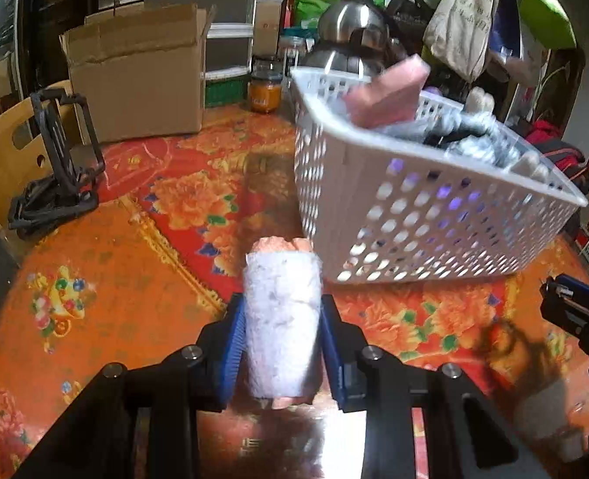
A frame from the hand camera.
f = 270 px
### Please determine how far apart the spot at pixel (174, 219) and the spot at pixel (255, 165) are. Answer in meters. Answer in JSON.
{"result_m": 0.128}

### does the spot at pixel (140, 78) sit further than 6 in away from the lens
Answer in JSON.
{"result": true}

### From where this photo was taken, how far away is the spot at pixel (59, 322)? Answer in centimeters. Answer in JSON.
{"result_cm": 13.7}

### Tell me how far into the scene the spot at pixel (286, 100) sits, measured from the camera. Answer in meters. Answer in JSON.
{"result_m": 0.493}

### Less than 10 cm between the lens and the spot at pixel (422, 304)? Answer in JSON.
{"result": false}

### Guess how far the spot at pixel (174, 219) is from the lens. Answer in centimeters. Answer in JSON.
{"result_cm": 23.4}

